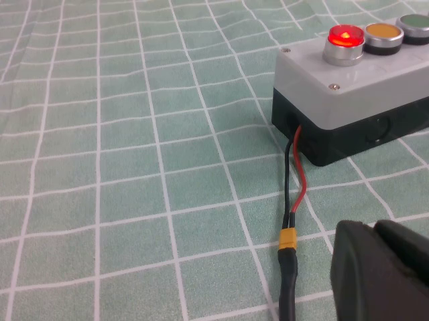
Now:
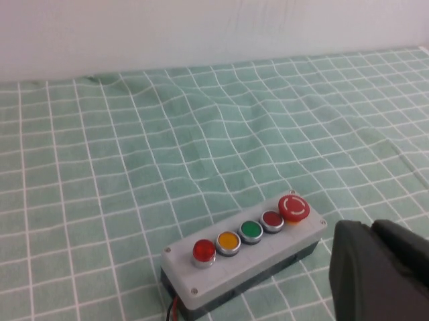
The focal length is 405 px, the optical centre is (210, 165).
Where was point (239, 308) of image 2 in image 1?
[398, 154]
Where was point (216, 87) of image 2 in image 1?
out of view
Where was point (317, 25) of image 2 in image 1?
out of view
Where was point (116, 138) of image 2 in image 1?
[206, 1]
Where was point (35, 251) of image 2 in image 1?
[107, 93]
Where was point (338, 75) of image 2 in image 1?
out of view
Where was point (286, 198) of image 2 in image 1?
out of view
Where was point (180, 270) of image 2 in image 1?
[308, 68]
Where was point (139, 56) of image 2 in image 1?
out of view
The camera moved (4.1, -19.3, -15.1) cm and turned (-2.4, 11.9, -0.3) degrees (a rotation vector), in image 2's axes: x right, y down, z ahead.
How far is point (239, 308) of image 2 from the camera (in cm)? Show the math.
Match in image 1: (398, 154)
Lens distortion: small
Corrected for the turn = (398, 154) rotated by (2.4, -11.9, 0.3) degrees = (304, 139)
Shift in y = 139 - 308 = -169 px
Pixels from centre = 139 - 165 = -26 px
Depth = (focal length * move down - pixels from centre * move ahead) / shift = (405 * (-19.3) - (-26) * (-15.1)) / (-169) = (-7816.5 - 392.6) / (-169) = -8209.1 / (-169) = 48.6 cm
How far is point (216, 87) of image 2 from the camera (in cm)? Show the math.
Match in image 1: out of view, so can't triangulate
Depth ≈ 79.3 cm
